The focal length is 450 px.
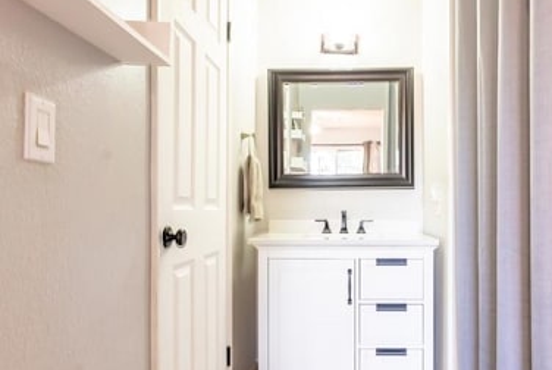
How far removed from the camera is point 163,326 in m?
1.40

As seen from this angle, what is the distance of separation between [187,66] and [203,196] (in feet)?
1.55

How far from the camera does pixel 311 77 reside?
2732 mm

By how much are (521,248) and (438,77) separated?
125 cm

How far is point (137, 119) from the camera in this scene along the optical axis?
1.29 metres

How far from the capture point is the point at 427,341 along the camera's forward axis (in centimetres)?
202

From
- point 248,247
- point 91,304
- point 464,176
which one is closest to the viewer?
point 91,304

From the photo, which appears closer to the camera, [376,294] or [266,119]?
[376,294]

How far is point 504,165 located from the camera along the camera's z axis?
1.18 metres

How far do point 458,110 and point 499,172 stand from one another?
0.55m

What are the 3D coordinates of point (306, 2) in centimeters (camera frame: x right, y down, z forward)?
(20, -111, 282)

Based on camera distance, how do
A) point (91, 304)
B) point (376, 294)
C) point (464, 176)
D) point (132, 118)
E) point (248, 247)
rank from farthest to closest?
point (248, 247) → point (376, 294) → point (464, 176) → point (132, 118) → point (91, 304)

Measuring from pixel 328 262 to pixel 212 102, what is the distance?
88 centimetres

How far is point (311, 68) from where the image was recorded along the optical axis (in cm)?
275

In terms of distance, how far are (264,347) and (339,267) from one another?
0.52 m

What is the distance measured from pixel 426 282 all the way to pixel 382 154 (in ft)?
2.87

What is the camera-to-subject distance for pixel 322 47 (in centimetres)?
276

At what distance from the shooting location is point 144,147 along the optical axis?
1.34 m

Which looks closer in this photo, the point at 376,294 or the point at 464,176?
the point at 464,176

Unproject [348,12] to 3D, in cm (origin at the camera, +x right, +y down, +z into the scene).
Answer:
(45, -104, 277)

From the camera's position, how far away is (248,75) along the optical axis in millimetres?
2612

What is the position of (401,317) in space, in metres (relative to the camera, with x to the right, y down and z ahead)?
(0.59, 0.63, 2.05)

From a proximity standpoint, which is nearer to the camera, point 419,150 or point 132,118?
point 132,118
